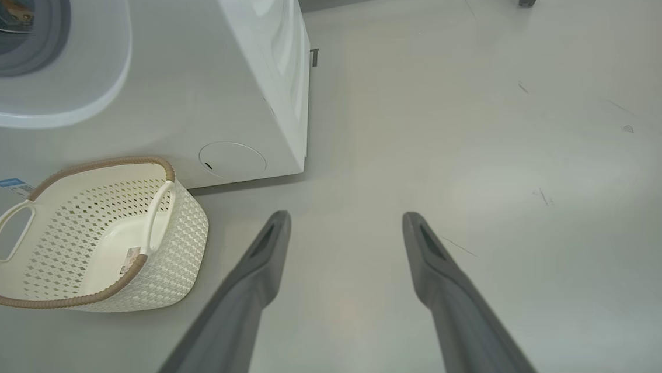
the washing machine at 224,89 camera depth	345 millimeters
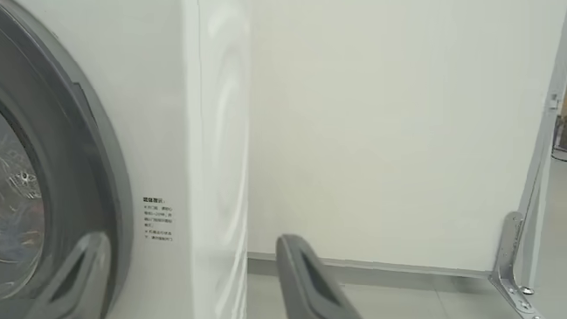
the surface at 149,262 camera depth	385 millimeters
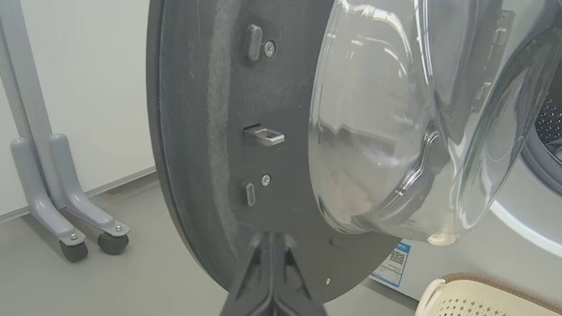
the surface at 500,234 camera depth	524 millimeters
